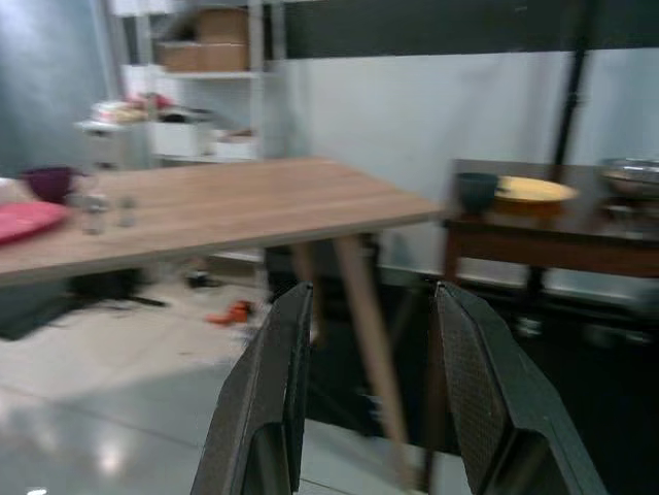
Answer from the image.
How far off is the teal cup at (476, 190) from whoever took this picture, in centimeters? 76.3 cm or so.
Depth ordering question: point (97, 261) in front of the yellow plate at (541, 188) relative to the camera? yes
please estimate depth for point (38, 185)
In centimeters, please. Around 75.6 cm.
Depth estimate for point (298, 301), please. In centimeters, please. 9.4 cm or so.
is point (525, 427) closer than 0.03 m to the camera no
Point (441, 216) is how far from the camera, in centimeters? 75.1 cm.
